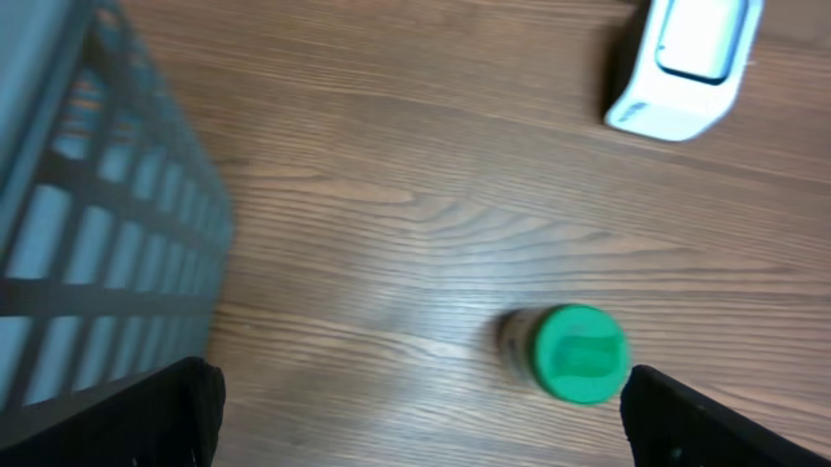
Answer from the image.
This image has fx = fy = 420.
> Tell me the up/down offset of the white barcode scanner relative to the end effector's line of sight in the wrist image. Give it in inches. Use signs: + is down.
-2.2
> Report fingertip-to-grey plastic basket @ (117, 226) range. Give it in inches.
5.0
> If the hand keeps moving straight where it points, how far until the fingertips are level with the white barcode scanner? Give it in inches.
12.5
> Horizontally speaking, is the white barcode scanner right of the tool tip? Write 1 for yes and 0 for no.
1
